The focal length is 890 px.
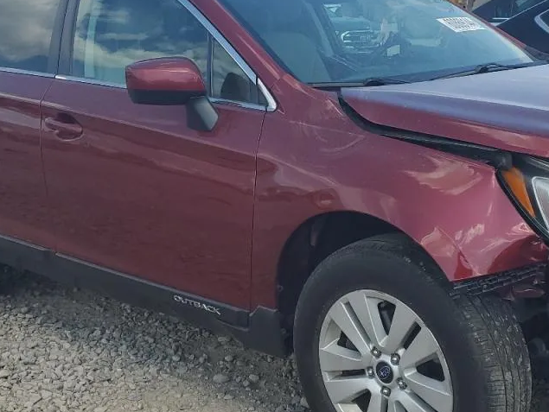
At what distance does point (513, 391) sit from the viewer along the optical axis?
8.53 feet

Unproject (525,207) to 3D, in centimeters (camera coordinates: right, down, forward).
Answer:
(72, 1, 251)

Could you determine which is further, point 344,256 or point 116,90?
point 116,90

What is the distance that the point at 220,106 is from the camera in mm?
3240

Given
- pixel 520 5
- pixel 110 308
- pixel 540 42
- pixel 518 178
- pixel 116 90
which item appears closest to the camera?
pixel 518 178

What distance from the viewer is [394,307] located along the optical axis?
9.09ft

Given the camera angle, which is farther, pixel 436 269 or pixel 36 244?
pixel 36 244

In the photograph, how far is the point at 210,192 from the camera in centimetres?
324

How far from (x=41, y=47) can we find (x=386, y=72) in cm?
167

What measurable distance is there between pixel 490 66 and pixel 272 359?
160 cm

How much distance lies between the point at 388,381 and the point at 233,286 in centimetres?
73

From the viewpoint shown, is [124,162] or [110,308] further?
[110,308]

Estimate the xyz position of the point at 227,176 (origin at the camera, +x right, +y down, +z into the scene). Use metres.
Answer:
(-0.16, -0.11, 3.18)

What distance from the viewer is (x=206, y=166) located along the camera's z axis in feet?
10.6

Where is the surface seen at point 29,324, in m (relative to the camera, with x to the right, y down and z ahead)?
(-1.24, 0.60, 4.68)

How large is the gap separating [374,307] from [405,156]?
49 cm

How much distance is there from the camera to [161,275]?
11.6 ft

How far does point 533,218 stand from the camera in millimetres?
2496

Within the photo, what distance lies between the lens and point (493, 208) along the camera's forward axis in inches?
99.5

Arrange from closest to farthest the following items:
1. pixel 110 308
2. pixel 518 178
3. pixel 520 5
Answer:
pixel 518 178 < pixel 110 308 < pixel 520 5

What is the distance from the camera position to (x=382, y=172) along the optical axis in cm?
274

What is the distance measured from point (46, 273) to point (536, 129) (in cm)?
249

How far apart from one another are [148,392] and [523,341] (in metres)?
1.76
